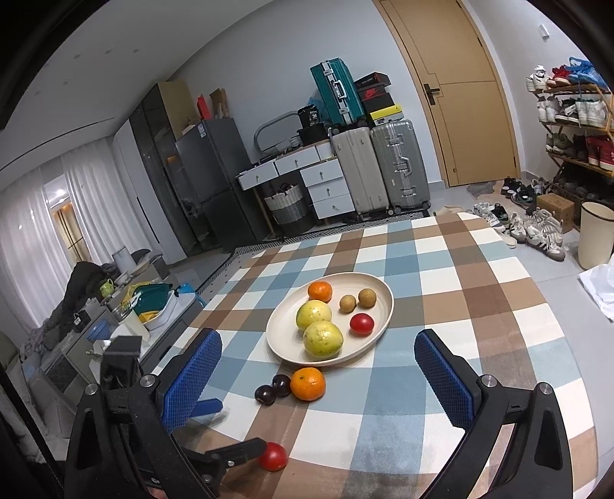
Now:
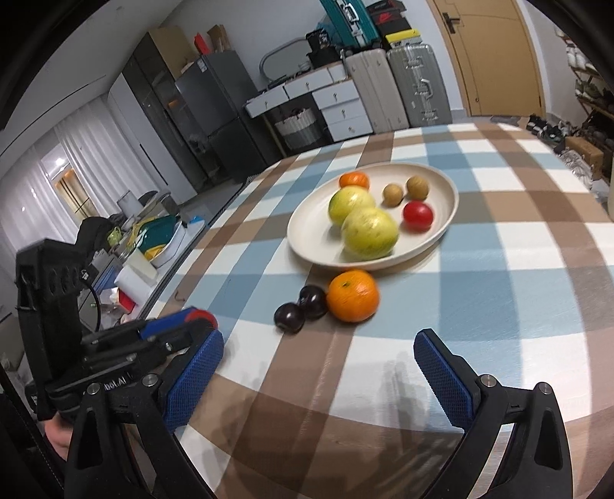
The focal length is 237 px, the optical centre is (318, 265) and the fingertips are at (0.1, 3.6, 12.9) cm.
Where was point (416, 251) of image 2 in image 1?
[355, 353]
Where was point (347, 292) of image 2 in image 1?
[302, 382]
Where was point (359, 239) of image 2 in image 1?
[313, 346]
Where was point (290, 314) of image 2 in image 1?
[265, 392]
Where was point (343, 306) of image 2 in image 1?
[299, 391]
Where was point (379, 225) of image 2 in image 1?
[328, 337]
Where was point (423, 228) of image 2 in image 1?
[365, 334]
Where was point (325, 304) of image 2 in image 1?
[289, 388]
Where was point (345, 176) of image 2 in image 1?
[313, 285]
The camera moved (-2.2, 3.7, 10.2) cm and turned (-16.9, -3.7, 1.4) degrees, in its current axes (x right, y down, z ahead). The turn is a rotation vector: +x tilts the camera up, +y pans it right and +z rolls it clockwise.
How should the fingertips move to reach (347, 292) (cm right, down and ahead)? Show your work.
In image 1: (302, 382)
Lens distortion: too large to triangulate
Depth by eye: about 18.3 cm
Right of the camera = (x - centre x) * depth / focal length = (347 - 318) * 18.3 / 237 = 2.2 cm
Down from the camera = (y - centre y) * depth / focal length = (292 - 265) * 18.3 / 237 = 2.1 cm
From the fingertips = (right, down, depth) - fingertips = (2.2, 2.1, 18.3) - (0.1, 3.6, 12.9) = (2.1, -1.5, 5.4) cm
If I closed now, would that point be between the fingertips? no
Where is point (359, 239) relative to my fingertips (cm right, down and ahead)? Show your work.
In image 1: (313, 346)
Lens distortion: too large to triangulate
Depth by eye: about 20.9 cm
Right of the camera = (x - centre x) * depth / focal length = (359 - 318) * 20.9 / 237 = 3.6 cm
Down from the camera = (y - centre y) * depth / focal length = (239 - 265) * 20.9 / 237 = -2.3 cm
From the fingertips = (right, down, depth) - fingertips = (3.6, -2.3, 20.9) - (0.1, 3.6, 12.9) = (3.5, -5.9, 8.0) cm
If I closed now, would that point be between the fingertips? no
